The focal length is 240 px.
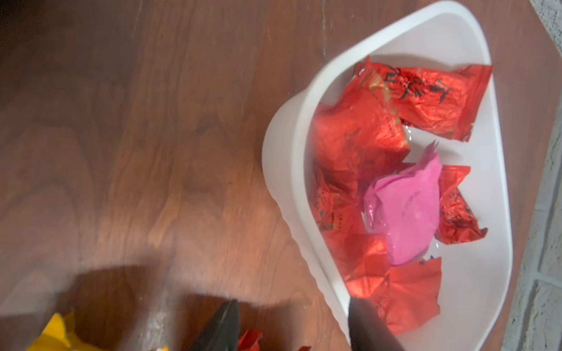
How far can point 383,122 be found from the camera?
0.144 metres

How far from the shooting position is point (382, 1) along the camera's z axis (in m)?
0.189

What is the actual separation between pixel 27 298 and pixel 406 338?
0.831 ft

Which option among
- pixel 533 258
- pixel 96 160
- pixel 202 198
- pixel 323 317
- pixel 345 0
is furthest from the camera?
pixel 533 258

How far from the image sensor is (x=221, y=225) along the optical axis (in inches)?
5.95

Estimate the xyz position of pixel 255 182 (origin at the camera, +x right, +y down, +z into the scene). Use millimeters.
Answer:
(-17, 4, 157)

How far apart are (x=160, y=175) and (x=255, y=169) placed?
0.178 ft

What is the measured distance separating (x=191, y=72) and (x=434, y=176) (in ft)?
0.561

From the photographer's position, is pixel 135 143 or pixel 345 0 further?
pixel 345 0

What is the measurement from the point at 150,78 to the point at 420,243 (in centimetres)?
19.9

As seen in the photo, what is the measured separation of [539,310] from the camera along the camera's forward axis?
39.2cm

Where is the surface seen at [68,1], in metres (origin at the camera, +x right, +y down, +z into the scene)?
(-0.095, -0.073, 0.112)

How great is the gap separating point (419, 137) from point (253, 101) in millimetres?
137

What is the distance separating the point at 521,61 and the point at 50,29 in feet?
1.615

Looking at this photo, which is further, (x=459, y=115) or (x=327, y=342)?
(x=327, y=342)

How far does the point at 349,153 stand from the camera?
0.478ft

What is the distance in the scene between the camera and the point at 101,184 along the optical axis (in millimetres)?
124

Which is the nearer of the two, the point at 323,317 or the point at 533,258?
the point at 323,317

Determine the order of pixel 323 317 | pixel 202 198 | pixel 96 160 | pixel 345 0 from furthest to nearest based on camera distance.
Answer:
pixel 323 317
pixel 345 0
pixel 202 198
pixel 96 160

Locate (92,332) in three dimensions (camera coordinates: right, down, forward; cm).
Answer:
(-9.8, 7.6, 13.0)

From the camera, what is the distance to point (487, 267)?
0.212 metres

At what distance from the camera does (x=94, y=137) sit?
121 millimetres

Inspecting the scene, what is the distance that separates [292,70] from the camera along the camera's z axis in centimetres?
16.1
